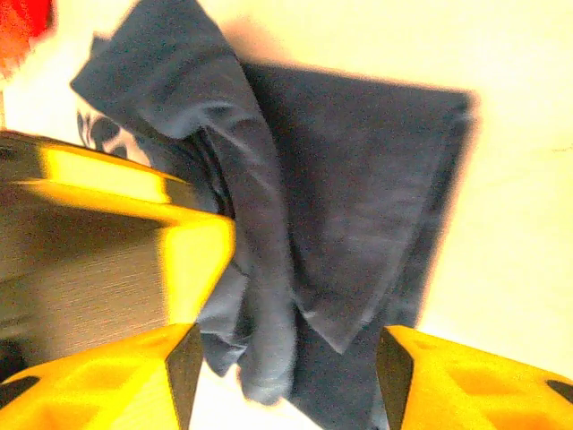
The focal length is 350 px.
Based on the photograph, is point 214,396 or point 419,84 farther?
point 214,396

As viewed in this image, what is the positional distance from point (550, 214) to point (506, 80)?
0.051m

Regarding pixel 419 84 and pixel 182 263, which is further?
pixel 419 84

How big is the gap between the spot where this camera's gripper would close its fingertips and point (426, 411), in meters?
0.039

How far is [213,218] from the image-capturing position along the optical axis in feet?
0.412

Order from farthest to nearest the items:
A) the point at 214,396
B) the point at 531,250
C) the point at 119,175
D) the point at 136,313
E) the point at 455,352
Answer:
the point at 214,396 → the point at 119,175 → the point at 531,250 → the point at 136,313 → the point at 455,352

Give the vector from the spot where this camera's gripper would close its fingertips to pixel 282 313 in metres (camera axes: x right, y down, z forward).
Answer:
(-0.003, 0.017, 0.087)

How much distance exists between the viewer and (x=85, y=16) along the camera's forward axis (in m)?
0.335

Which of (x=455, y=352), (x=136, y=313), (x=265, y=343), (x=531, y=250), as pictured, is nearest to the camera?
(x=455, y=352)

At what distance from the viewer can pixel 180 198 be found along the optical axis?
170 millimetres

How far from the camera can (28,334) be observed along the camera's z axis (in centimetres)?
8.8

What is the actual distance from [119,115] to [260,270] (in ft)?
0.366

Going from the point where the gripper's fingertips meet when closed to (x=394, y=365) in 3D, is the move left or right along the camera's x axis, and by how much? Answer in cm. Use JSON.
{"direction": "right", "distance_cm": 2.4}

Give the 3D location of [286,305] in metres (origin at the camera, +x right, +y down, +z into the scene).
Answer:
(0.001, 0.046, 0.181)

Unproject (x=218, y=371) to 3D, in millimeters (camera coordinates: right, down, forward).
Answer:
(-43, 101, 226)

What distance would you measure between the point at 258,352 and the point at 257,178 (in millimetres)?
94

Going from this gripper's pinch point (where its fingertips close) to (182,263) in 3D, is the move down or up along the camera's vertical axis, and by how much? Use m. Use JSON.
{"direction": "up", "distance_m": 0.019}

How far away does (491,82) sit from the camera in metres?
0.131

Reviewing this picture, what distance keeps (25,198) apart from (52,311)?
29 millimetres

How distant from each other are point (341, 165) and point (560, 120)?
0.083 meters

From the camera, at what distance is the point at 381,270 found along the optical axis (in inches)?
6.26

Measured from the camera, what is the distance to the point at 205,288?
11.6 centimetres

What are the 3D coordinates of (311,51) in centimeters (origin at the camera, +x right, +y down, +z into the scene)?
(1.3, -8.4, 18.0)

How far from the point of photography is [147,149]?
7.85 inches

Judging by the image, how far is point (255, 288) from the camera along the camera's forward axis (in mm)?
180

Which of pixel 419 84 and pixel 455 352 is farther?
pixel 419 84

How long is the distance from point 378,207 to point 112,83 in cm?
15.5
